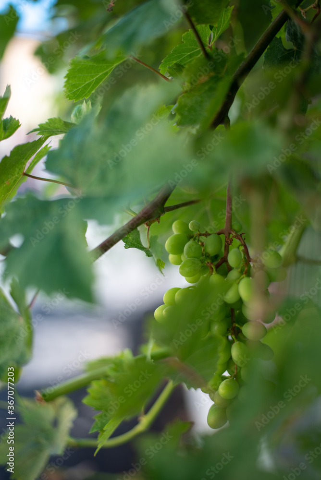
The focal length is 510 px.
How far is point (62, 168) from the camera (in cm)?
35.2
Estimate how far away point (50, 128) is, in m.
0.458
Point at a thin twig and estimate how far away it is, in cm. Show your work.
Position in the image: (137, 220)
Edge pixels: (92, 257), (175, 186)
Apparent span = sqrt((175 - 92)^2 + (257 - 186)^2) = 109 px
Actual span: about 8.3 cm
Depth = focal length * actual span / apparent span = 510 * 8.3 / 109 = 38.8 cm
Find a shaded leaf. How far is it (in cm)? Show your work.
Position in the image: (87, 75)
Edge pixels: (65, 91), (122, 56)
Apparent span = sqrt((122 - 65)^2 + (91 - 56)^2) = 67 px
Actual span: about 6.4 cm
Depth = focal length * actual span / apparent span = 510 * 6.4 / 67 = 48.7 cm
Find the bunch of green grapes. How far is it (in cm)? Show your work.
Position in the image: (228, 305)
Edge pixels: (197, 222), (229, 419)
Apparent span = sqrt((229 - 197)^2 + (419 - 222)^2) = 200 px
Actual span: about 16.5 cm
Depth = focal length * actual span / apparent span = 510 * 16.5 / 200 = 42.1 cm
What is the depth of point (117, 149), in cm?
32.5
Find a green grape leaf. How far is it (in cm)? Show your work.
Position in the image: (122, 148)
Edge pixels: (70, 183), (178, 89)
Apparent span = sqrt((178 - 70)^2 + (183 - 89)^2) = 143 px
Actual span: about 9.0 cm
Depth = focal length * actual span / apparent span = 510 * 9.0 / 143 = 32.1 cm
